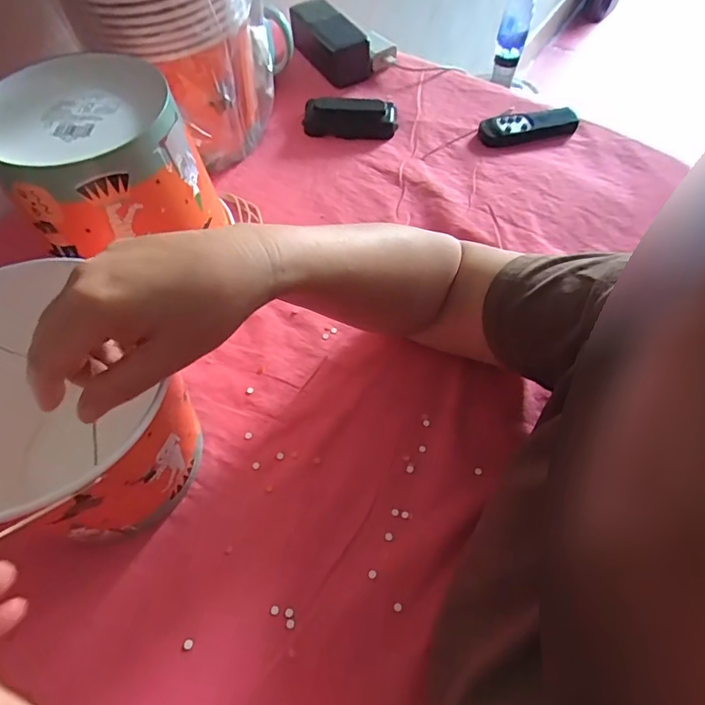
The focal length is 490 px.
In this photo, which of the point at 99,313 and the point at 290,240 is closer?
the point at 99,313

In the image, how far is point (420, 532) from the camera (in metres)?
0.348

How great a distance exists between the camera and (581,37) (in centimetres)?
227.9

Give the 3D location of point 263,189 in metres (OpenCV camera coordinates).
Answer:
(-0.097, -0.177, 0.530)

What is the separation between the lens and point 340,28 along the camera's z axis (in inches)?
24.06

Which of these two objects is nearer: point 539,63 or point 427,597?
point 427,597

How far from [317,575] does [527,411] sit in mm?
206

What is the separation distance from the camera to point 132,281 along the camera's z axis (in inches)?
8.53

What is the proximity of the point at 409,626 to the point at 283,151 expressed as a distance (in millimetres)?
498

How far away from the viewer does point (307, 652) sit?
0.316 meters

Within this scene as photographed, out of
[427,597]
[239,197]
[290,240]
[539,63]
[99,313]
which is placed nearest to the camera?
[99,313]

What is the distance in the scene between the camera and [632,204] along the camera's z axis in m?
0.514

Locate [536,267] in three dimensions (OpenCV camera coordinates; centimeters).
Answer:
(12.6, -5.8, 33.5)

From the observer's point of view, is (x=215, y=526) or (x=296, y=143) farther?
(x=296, y=143)

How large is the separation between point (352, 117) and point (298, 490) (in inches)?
16.96

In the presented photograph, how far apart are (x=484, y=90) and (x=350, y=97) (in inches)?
7.07

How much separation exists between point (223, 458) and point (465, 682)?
0.719 ft

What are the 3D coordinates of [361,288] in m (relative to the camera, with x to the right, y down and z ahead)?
(0.006, -0.040, 0.308)

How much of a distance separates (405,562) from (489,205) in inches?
14.08

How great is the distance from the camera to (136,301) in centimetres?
21.6

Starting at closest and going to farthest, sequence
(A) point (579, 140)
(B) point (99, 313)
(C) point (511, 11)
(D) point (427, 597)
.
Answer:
(B) point (99, 313), (D) point (427, 597), (A) point (579, 140), (C) point (511, 11)

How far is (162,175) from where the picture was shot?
1.122ft

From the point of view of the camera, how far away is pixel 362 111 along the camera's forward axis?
0.570 meters
